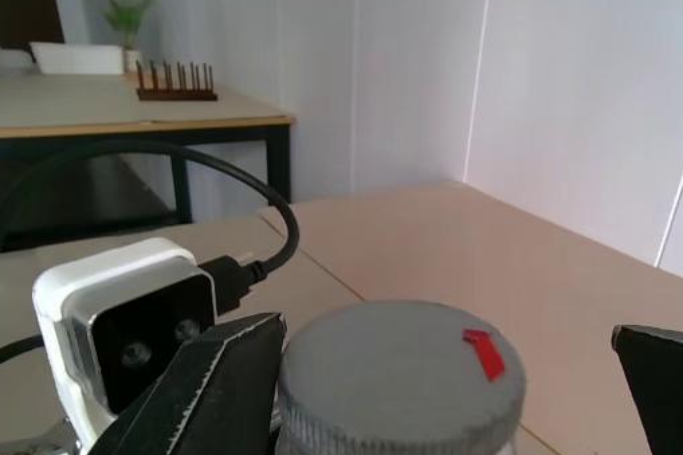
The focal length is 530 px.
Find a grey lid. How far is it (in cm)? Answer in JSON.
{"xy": [387, 396], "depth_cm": 8.4}
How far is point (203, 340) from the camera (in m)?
0.079
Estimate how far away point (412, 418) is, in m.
0.081
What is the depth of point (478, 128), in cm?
88.4
